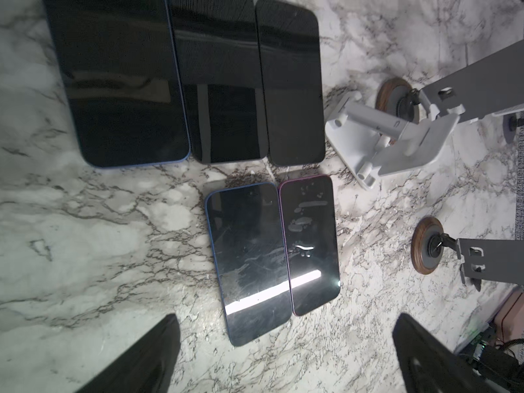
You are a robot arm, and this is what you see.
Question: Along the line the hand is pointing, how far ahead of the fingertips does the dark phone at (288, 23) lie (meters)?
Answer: Around 0.207 meters to go.

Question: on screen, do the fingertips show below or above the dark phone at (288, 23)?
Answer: The fingertips appear below the dark phone at (288, 23) in the shot.

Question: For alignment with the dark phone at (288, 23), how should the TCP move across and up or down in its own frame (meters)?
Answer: Go 0.006 meters to the right and 0.137 meters up.

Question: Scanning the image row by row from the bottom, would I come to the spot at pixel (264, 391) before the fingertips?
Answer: Yes.

